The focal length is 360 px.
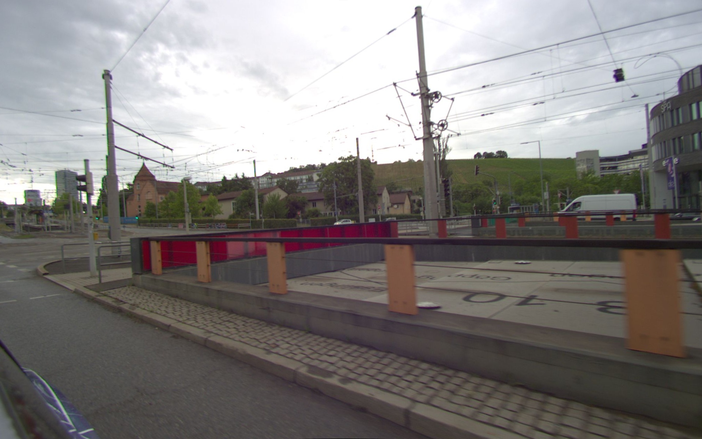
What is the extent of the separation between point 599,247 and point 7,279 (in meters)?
16.6

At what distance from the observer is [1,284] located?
9348mm

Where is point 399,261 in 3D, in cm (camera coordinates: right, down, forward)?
(188, 146, 1265)

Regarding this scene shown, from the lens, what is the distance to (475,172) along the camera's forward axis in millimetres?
37255

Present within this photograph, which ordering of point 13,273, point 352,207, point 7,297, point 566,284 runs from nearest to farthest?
point 566,284
point 7,297
point 13,273
point 352,207

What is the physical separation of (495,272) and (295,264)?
5.43 m

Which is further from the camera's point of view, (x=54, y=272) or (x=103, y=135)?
(x=103, y=135)

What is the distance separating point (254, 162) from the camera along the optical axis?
6742 centimetres

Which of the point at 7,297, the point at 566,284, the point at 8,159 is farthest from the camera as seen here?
the point at 8,159

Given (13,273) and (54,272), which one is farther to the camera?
(13,273)

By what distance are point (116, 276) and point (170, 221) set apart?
251 ft

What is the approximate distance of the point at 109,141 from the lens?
19.3 meters

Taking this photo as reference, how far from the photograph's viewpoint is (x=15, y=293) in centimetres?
794

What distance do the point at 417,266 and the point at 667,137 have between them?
5653 centimetres

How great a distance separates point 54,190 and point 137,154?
1916 inches

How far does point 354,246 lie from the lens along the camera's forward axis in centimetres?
1277

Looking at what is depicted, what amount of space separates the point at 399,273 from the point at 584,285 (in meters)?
4.41

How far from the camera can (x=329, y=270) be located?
11375mm

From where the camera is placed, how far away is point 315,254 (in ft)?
37.5

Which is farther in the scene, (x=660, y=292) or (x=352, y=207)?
(x=352, y=207)

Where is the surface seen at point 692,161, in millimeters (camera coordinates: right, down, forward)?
(42891, -6788, 45081)

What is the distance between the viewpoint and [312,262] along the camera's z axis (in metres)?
11.2

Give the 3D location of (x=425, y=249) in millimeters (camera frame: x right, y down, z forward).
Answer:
(2905, 1111, 13283)
